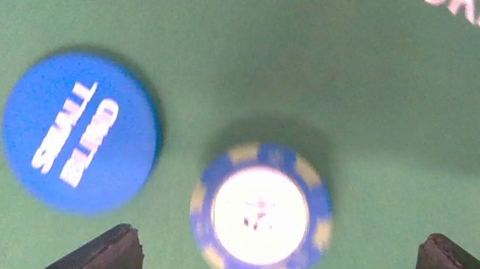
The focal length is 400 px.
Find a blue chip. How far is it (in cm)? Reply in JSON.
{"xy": [81, 129], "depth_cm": 11.8}
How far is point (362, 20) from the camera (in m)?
0.115
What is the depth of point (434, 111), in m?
0.117
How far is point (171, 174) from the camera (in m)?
0.122
